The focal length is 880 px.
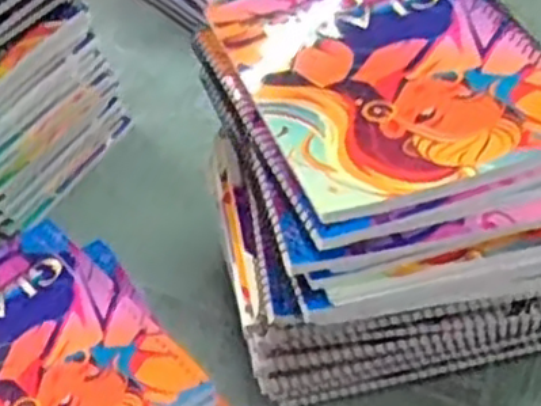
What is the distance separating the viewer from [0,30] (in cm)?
64.3

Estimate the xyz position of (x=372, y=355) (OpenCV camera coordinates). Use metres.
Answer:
(0.058, 0.087, 0.499)

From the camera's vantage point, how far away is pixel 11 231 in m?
0.665

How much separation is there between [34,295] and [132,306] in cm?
6.9

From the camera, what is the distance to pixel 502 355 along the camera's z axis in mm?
542

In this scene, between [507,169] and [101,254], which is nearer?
[507,169]

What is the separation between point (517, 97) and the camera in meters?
0.445

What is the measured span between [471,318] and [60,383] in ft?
0.790

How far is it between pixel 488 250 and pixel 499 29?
0.134m

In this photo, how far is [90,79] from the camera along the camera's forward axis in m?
0.712

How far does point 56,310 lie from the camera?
556 mm

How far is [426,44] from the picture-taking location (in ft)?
1.576

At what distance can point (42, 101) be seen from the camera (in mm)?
675

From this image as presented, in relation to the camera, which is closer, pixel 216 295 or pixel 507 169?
pixel 507 169

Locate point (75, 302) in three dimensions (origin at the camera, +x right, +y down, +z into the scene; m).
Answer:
(-0.125, 0.064, 0.559)

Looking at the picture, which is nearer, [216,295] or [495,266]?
[495,266]

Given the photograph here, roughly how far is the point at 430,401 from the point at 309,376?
8.0 centimetres

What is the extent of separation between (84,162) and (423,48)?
13.47 inches

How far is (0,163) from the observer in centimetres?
65.0

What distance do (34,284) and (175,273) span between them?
9.8 centimetres

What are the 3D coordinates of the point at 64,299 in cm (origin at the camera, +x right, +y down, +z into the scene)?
(-13.3, 6.2, 56.2)
